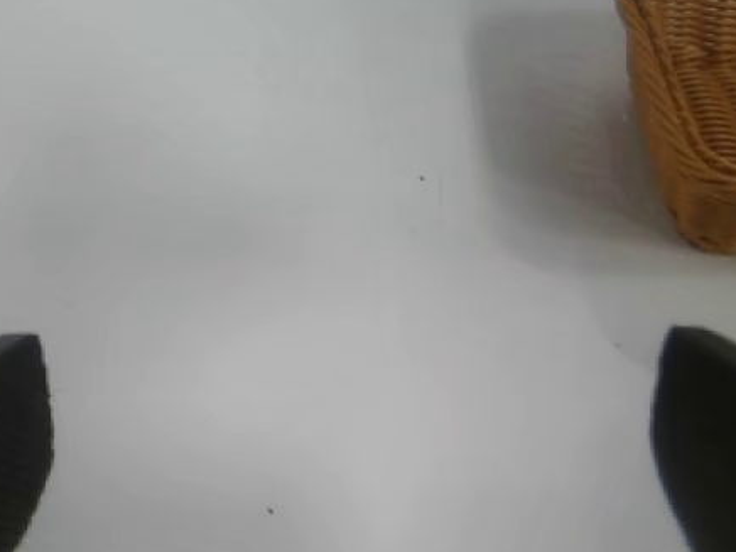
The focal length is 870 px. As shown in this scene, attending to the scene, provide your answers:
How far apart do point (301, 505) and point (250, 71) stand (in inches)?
10.53

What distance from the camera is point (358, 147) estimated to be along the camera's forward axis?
0.492 m

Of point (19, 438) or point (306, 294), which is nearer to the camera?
point (19, 438)

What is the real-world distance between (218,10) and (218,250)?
0.190 metres

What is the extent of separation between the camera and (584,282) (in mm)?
448

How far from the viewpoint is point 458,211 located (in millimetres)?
470

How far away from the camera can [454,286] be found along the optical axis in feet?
1.455

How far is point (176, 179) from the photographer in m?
0.474

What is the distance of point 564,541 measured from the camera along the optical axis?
376 millimetres

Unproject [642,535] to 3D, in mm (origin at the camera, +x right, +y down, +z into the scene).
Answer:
(115, 109, 379)

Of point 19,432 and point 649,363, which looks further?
point 649,363

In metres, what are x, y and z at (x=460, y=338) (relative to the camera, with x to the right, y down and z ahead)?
(0.045, 0.030, 0.427)

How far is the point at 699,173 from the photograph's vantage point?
1.288 ft

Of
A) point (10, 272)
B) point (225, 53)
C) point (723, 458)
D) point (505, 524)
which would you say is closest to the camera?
point (723, 458)

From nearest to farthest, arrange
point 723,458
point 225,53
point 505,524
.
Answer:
point 723,458, point 505,524, point 225,53

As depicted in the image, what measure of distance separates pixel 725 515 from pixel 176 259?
367 mm

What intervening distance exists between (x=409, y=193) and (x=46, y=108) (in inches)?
8.49

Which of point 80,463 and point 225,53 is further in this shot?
point 225,53

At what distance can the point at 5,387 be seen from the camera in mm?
110

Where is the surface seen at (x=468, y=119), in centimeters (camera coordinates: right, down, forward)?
(5.9, -9.3, 50.9)

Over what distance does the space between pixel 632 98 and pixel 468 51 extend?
0.104 meters

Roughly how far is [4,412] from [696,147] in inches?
14.04

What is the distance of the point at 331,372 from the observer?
16.28 inches
